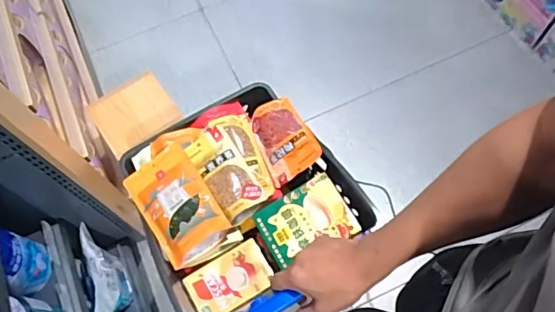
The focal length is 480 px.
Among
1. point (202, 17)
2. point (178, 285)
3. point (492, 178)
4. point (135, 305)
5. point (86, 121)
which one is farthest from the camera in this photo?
point (202, 17)

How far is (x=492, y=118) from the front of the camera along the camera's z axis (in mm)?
1621

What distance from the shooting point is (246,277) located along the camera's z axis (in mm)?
907

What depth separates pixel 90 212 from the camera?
114.4cm

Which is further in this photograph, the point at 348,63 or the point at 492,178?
the point at 348,63

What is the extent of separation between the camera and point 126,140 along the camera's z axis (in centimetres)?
121.1

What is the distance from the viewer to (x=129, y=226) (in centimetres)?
131.4

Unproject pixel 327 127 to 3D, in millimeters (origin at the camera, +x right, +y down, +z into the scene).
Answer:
(165, -94, 1571)

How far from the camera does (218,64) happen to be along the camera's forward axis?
170.7 centimetres

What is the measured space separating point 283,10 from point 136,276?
1.066 m

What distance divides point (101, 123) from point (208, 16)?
64.0 centimetres

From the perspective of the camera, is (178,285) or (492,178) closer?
(492,178)

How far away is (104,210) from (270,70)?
2.618 feet

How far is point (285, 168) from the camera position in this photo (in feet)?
3.173

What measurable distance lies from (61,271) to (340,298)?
0.695 metres

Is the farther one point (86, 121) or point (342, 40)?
point (342, 40)

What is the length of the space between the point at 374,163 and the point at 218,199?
2.509 feet

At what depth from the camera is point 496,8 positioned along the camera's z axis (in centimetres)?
172.2

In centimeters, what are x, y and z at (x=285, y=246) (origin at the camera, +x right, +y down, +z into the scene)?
(1.5, 16.7, 89.3)

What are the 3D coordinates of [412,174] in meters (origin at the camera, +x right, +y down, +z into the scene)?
(0.435, 0.060, 1.552)

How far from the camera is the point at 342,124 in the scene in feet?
5.206

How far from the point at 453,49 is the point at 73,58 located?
1.262 meters

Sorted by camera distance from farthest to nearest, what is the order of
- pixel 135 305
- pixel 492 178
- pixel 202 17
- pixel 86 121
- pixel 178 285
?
pixel 202 17, pixel 86 121, pixel 135 305, pixel 178 285, pixel 492 178
